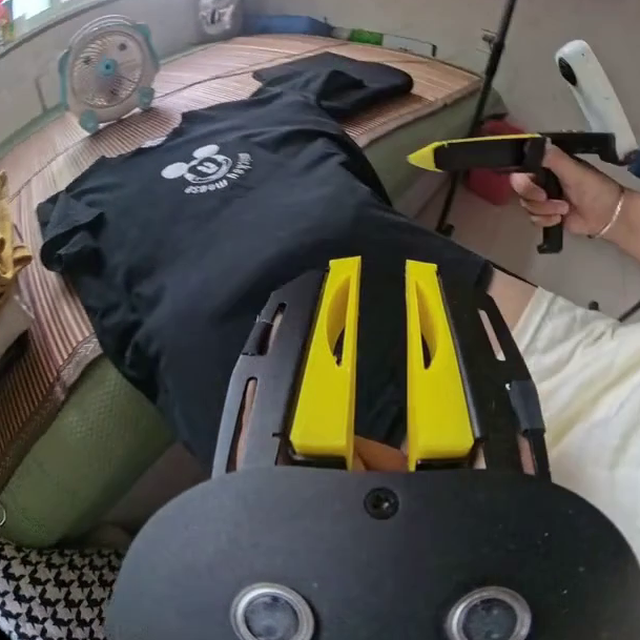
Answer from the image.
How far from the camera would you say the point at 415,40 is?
about 116.9 centimeters
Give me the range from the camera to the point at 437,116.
about 72.5 centimeters
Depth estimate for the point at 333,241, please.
about 32.1 centimeters
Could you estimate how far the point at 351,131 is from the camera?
about 61.2 centimeters
